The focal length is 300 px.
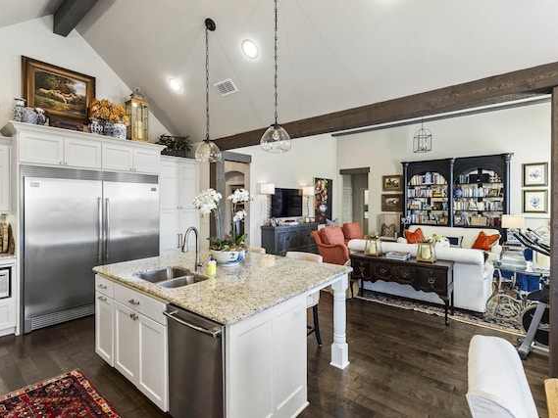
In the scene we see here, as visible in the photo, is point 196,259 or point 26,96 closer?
point 196,259

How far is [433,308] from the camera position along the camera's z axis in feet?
13.8

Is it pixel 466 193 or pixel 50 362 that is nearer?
pixel 50 362

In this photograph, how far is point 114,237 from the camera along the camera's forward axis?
4.25 meters

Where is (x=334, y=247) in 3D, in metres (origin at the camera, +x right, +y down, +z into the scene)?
(0.98, 0.67, 5.30)

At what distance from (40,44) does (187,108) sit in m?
2.06

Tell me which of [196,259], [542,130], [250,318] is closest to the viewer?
[250,318]

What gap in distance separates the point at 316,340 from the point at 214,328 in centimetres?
192

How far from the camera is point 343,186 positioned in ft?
33.1

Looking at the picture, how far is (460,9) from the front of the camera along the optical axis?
2.45 meters

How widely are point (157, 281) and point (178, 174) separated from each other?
9.86ft

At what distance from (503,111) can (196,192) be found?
7.04 metres

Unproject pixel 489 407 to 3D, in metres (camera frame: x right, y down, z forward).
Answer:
(0.55, 0.52, 0.79)

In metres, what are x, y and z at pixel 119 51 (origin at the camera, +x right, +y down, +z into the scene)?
(-2.37, -2.34, 4.52)

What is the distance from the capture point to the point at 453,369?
2.72 m

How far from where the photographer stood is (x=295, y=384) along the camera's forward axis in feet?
7.01

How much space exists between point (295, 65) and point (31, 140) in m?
3.20

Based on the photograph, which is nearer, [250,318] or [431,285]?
[250,318]

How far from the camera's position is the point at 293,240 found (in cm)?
744

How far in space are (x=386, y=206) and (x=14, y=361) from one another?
8.16 m

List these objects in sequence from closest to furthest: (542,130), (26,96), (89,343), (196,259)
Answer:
(196,259) < (89,343) < (26,96) < (542,130)

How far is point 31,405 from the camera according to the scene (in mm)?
2269

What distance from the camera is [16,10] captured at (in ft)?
12.1
